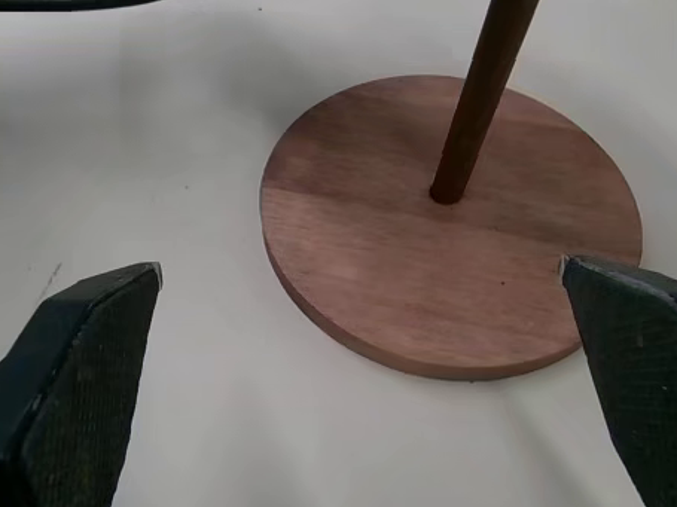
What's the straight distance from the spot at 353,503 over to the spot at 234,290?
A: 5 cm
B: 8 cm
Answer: B
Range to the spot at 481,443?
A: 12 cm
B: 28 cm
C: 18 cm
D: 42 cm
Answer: C
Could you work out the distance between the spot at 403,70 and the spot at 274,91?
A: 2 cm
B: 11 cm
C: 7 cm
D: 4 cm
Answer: C
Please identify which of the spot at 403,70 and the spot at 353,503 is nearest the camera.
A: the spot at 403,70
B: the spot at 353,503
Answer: B
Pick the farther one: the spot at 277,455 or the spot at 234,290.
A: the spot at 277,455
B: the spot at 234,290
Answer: B
